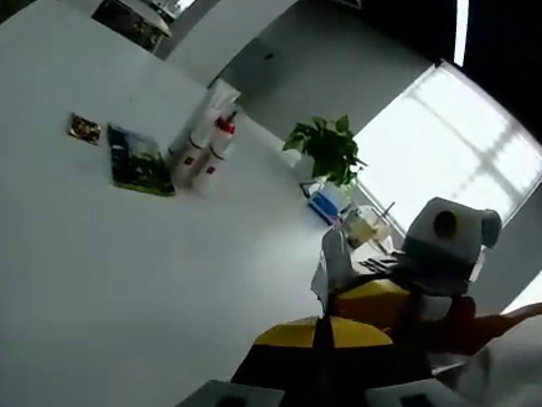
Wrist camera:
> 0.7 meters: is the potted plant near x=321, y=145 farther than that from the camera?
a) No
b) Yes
b) Yes
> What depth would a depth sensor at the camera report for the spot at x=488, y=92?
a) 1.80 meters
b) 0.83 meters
a) 1.80 meters
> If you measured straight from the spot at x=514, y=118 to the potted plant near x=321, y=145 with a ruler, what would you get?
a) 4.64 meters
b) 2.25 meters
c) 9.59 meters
b) 2.25 meters
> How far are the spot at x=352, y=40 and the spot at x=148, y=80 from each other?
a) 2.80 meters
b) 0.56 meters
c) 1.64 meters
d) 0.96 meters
a) 2.80 meters
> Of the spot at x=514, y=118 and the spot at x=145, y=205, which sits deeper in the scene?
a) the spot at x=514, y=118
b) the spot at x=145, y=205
a) the spot at x=514, y=118
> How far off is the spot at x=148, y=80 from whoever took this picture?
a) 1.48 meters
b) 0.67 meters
b) 0.67 meters
